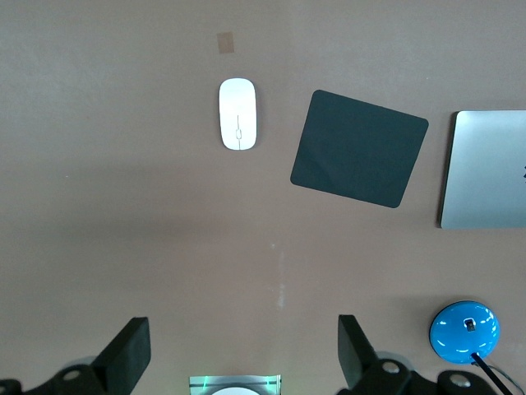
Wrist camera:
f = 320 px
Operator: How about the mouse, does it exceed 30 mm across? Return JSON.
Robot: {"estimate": true}
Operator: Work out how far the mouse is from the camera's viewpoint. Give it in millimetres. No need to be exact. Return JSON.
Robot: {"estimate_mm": 520}
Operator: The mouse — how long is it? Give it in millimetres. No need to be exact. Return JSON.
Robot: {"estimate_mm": 113}
